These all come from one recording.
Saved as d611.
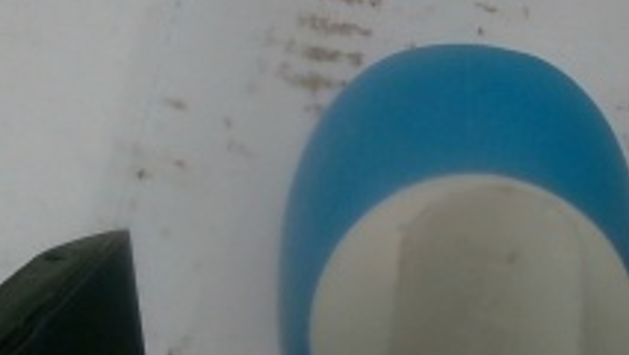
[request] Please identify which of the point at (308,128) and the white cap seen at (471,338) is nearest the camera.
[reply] The white cap seen at (471,338).
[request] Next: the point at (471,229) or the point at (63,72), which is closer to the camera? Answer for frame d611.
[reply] The point at (471,229).
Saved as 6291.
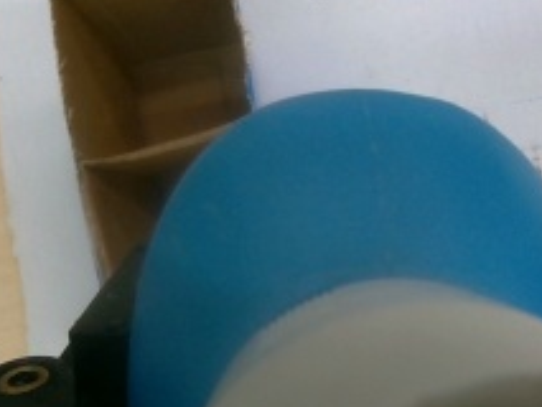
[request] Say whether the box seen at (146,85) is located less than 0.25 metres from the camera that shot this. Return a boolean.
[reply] False
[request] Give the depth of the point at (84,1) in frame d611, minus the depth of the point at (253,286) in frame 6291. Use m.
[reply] 0.190 metres.
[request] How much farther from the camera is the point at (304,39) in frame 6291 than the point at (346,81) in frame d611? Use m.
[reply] 0.207 metres.
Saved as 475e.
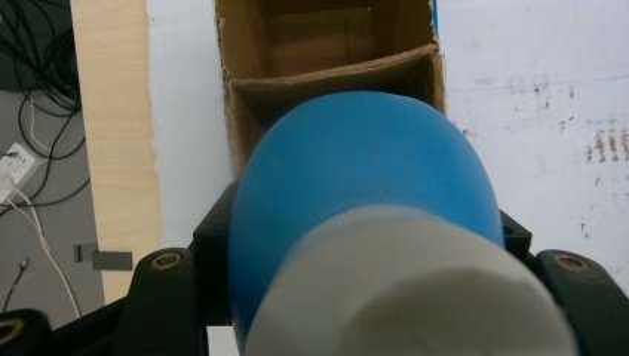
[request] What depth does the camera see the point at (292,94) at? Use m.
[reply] About 0.167 metres.
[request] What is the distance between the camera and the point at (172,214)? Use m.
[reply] About 0.330 metres.
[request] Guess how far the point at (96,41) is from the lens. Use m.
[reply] About 0.336 metres.
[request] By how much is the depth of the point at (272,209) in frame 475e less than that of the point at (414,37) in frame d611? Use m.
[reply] 0.166 metres.
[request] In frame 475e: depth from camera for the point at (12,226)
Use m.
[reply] About 1.062 metres.
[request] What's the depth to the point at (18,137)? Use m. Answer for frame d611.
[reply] About 0.275 metres.
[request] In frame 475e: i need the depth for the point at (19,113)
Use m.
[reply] About 1.024 metres.
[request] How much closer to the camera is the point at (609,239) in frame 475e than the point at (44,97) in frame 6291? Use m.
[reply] 0.167 metres.
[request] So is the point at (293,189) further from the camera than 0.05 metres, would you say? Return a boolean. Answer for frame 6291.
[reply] True
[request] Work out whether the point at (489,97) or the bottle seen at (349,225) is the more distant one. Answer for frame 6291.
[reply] The point at (489,97).
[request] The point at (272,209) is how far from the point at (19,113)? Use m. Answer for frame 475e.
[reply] About 1.344 metres.
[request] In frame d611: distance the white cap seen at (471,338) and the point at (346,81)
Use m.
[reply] About 0.204 metres.
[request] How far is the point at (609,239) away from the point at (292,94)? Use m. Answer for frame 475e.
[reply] About 0.340 metres.
